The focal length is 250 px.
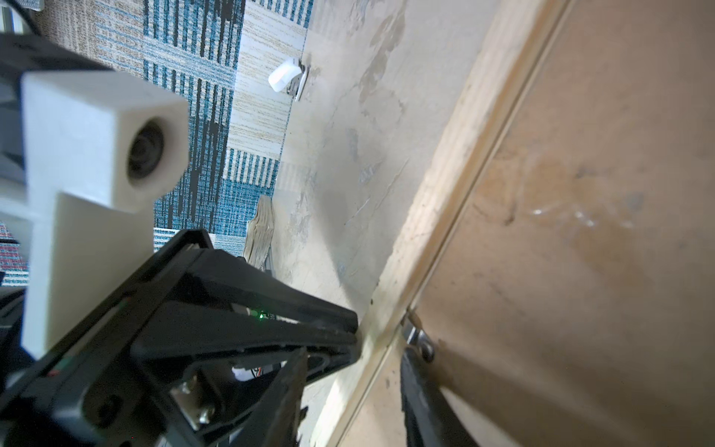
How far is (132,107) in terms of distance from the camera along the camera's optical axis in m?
0.07

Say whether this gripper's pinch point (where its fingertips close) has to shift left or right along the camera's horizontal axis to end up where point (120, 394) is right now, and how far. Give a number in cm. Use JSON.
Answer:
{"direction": "left", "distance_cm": 7.4}

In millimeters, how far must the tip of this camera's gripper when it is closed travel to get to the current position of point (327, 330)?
18

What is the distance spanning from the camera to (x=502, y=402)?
6.8cm

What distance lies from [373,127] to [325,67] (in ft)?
0.57

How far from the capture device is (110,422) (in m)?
0.08

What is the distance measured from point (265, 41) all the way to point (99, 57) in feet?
0.89

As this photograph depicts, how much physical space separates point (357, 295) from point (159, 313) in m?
0.10

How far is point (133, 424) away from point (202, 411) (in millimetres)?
23

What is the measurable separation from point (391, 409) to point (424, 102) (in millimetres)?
133

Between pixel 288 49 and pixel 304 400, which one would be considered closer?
pixel 304 400

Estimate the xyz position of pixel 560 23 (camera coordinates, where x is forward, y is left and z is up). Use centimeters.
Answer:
(6.5, -5.3, 4.7)

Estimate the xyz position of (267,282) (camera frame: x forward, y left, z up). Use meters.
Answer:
(0.120, 0.041, -0.028)

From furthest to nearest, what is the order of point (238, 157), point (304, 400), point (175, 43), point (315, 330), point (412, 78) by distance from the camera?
point (238, 157) → point (175, 43) → point (304, 400) → point (412, 78) → point (315, 330)

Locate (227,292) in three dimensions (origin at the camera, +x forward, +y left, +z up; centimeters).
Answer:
(11.5, 5.7, -3.1)

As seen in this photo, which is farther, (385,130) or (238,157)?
(238,157)

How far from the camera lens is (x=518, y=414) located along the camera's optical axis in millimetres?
64

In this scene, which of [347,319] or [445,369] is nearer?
[445,369]

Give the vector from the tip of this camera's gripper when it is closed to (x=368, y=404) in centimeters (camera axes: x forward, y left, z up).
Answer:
(2.2, -0.8, -2.9)

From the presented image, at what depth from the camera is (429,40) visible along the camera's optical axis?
130mm

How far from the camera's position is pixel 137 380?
3.44 inches

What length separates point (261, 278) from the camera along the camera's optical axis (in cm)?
12.1

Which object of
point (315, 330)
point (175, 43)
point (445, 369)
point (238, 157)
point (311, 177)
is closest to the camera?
point (445, 369)

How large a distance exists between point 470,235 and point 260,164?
1.894ft

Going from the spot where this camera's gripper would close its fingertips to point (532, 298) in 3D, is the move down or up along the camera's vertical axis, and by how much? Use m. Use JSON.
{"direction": "up", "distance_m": 0.032}

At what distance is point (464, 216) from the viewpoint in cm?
8.2

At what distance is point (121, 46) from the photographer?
16.56 inches
